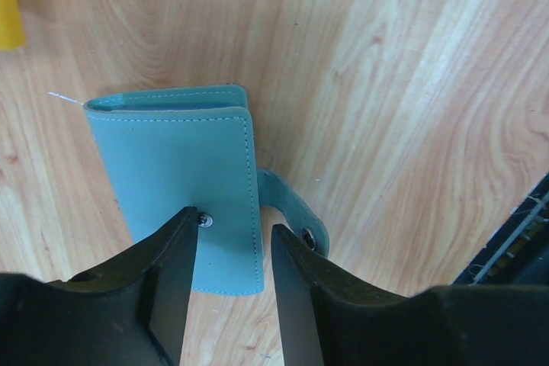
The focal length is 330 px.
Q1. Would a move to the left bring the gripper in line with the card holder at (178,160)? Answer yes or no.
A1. yes

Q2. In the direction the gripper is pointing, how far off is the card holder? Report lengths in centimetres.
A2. 1.4

